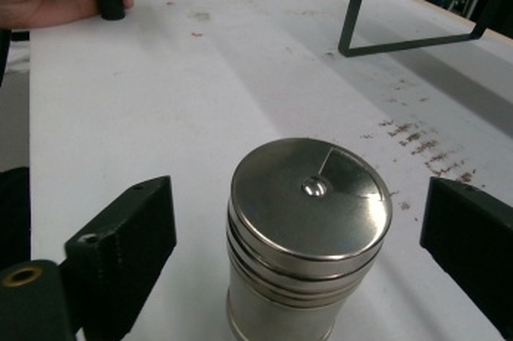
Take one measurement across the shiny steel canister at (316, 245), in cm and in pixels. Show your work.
Actual span ≈ 4.1 cm
Opposite edges: (228, 245), (381, 245)
Apparent span = 381 - 228 = 153 px
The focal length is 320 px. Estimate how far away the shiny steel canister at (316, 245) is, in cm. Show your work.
Distance = focal length * actual span / apparent span = 320 * 4.1 / 153 = 8.6 cm
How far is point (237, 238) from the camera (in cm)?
8.5
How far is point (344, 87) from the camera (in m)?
0.275
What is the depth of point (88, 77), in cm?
25.3
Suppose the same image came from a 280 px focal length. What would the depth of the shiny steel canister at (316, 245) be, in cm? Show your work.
Distance = focal length * actual span / apparent span = 280 * 4.1 / 153 = 7.5 cm
